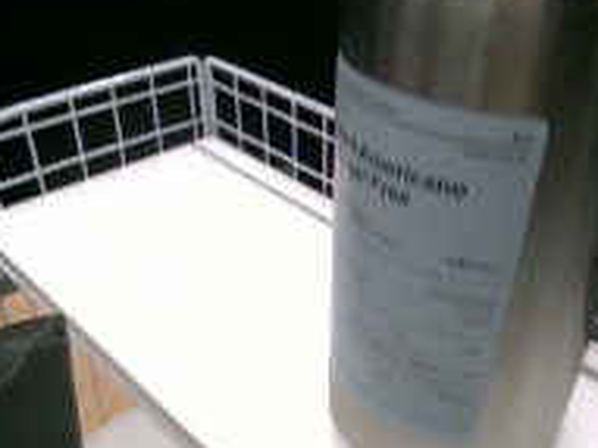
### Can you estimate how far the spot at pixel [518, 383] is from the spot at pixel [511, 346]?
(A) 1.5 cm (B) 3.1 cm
A

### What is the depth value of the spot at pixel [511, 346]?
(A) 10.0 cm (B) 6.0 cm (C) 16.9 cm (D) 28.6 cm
C

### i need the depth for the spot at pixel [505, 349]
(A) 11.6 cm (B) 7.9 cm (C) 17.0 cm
C

